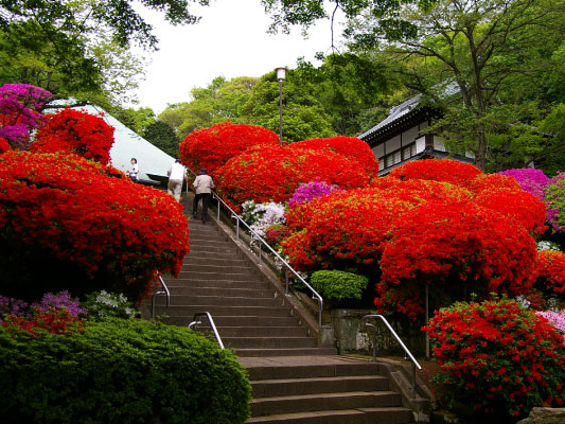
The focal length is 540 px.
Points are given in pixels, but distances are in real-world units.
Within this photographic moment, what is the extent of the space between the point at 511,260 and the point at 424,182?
19.7 ft

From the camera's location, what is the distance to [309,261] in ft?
35.4

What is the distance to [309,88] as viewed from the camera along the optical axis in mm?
9484

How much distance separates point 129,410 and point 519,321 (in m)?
5.00

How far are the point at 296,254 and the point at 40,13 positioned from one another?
617 centimetres

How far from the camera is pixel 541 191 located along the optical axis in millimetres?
20577

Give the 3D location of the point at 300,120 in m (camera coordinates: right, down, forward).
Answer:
(0.93, -4.74, 27.77)

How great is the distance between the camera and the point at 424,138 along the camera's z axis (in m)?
26.0

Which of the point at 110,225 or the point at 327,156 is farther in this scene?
the point at 327,156

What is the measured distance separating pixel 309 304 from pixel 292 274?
1.01 meters

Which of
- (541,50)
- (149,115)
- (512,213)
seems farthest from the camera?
(149,115)

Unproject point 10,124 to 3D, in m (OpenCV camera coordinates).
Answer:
(-7.29, -2.34, 14.55)

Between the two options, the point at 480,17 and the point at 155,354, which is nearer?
the point at 155,354

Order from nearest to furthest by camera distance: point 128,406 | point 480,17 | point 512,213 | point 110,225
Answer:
point 128,406
point 110,225
point 512,213
point 480,17

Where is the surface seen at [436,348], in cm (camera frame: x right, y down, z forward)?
(207, 184, 720)

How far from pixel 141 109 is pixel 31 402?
4595cm

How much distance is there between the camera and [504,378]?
6562mm

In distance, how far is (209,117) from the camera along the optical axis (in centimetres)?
4062

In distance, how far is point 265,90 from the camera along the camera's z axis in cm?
2985

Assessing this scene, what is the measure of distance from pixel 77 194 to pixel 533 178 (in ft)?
62.7

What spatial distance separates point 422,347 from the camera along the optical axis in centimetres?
980

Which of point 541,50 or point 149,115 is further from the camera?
point 149,115

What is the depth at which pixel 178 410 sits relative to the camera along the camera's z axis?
5.05m
